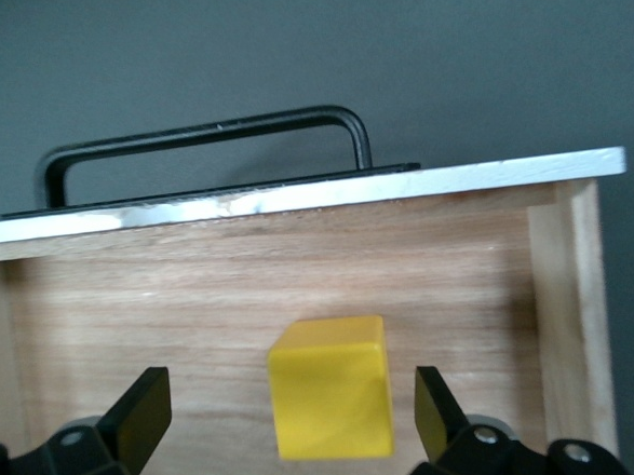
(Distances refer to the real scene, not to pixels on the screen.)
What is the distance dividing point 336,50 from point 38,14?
0.239 m

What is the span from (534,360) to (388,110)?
0.624 feet

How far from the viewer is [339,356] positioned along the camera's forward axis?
6.69 inches

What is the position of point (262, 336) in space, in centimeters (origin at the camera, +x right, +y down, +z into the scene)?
(-2.9, 5.3, 22.6)

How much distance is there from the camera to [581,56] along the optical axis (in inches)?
11.21

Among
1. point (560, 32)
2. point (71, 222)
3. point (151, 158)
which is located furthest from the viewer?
point (151, 158)

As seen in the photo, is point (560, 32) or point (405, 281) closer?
point (405, 281)

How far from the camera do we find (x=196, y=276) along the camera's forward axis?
22.8 centimetres

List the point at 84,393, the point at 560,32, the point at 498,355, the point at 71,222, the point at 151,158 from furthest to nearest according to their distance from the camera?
the point at 151,158, the point at 560,32, the point at 84,393, the point at 498,355, the point at 71,222

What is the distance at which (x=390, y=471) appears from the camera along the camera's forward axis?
0.739 feet

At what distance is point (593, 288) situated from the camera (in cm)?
15.4

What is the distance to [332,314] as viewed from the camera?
0.724 feet

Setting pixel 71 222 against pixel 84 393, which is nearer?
pixel 71 222

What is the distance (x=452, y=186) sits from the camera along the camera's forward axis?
142mm

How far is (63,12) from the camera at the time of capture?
0.321 m

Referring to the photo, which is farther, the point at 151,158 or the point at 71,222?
the point at 151,158

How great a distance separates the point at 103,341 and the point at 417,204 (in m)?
0.193

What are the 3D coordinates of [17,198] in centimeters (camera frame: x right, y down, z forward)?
(-25.6, -3.4, 35.1)

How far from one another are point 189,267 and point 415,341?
12.7 cm

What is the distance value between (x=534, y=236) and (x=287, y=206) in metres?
0.123

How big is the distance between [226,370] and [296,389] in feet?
0.236

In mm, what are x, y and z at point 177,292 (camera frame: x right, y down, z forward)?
(-77, 30, 230)

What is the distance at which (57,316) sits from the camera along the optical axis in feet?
0.792
